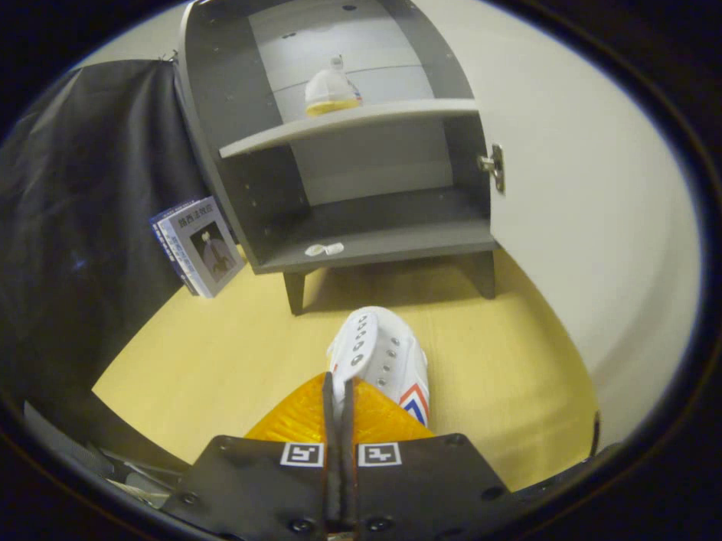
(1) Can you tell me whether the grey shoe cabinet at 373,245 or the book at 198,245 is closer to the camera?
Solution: The grey shoe cabinet.
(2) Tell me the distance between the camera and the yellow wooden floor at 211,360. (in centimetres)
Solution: Approx. 34.9 cm.
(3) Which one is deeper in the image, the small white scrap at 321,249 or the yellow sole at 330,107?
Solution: The small white scrap.
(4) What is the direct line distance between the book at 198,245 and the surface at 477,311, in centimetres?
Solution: Approx. 60.6 cm.
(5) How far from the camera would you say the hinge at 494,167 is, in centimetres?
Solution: Approx. 23.0 cm.
